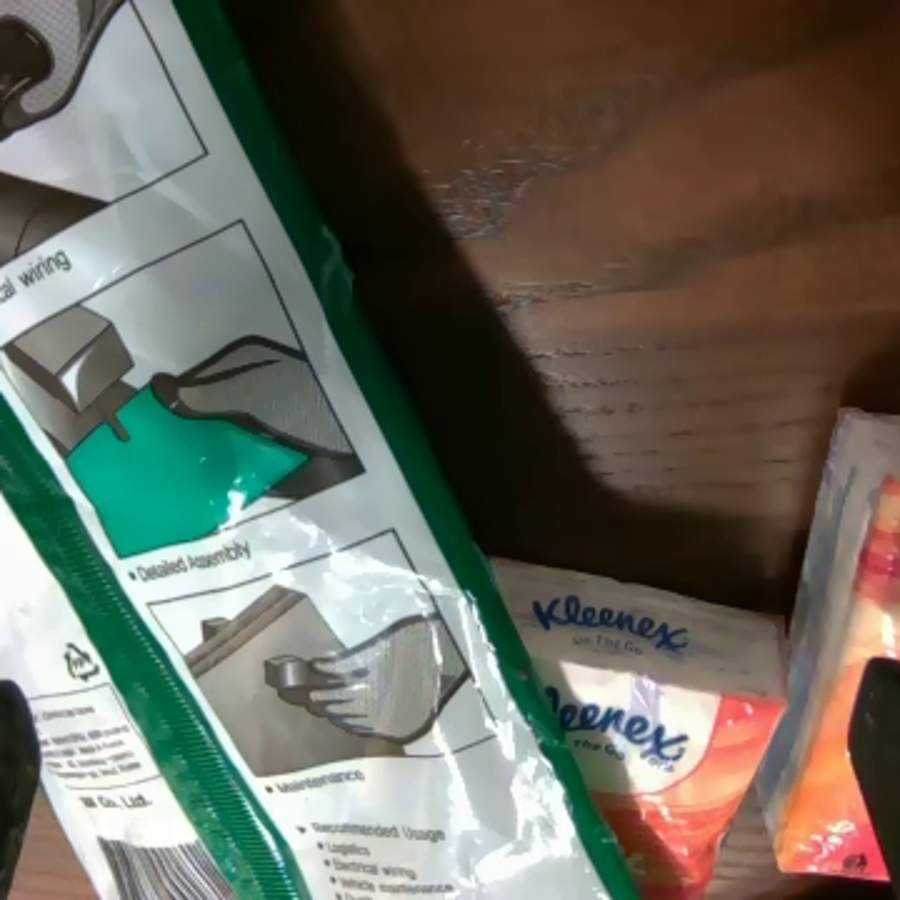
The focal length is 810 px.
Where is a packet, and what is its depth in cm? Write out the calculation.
Pixel: (658, 663)
Edge pixels: (568, 742), (780, 641)
Span in pixels = √((780 - 568)² + (742 - 641)²) = 235 px
Physical span ≈ 3.9 cm
Distance = focal length × physical span / span in pixels = 810 × 3.9 / 235 = 13.4 cm
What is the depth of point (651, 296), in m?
0.125
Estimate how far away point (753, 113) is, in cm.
11.2
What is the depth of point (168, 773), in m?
0.157
